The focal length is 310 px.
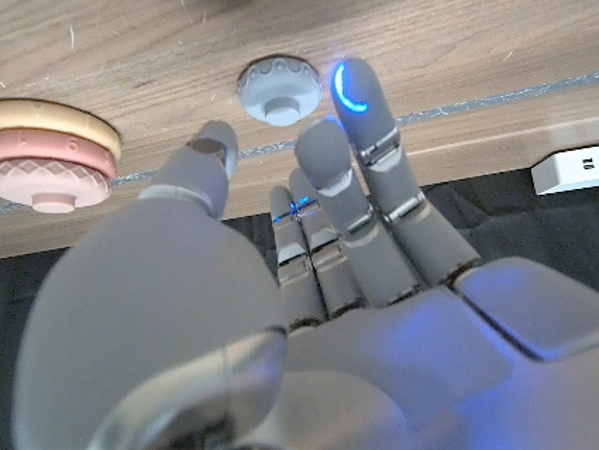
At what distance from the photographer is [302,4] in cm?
17.4

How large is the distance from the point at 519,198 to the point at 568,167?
0.082 metres

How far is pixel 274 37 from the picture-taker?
7.60 inches

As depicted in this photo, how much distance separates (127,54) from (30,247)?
0.652 m

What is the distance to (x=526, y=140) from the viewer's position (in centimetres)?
39.0

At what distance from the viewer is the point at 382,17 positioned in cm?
18.7

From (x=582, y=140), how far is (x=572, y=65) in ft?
0.730

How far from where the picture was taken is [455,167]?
1.520ft

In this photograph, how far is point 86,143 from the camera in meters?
0.245

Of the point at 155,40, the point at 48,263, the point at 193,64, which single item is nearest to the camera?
the point at 155,40

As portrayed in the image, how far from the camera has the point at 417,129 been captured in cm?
32.7

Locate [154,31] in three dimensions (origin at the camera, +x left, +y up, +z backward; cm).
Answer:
(8.1, 9.9, -18.1)

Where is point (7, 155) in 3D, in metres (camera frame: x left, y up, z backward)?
(0.198, 0.043, -0.221)

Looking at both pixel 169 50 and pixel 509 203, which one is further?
pixel 509 203

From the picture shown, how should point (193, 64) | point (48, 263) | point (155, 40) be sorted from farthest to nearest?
1. point (48, 263)
2. point (193, 64)
3. point (155, 40)

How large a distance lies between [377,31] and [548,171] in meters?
0.419

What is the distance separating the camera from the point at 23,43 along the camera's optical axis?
0.591ft

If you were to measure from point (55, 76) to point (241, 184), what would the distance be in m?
0.238

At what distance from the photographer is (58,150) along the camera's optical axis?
0.754 ft

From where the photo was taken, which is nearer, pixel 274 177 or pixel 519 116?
pixel 519 116

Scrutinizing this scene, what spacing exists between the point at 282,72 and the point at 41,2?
12.3cm

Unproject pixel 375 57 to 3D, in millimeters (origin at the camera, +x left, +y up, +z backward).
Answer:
(-53, 106, -218)

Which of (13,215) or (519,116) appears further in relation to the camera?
(13,215)
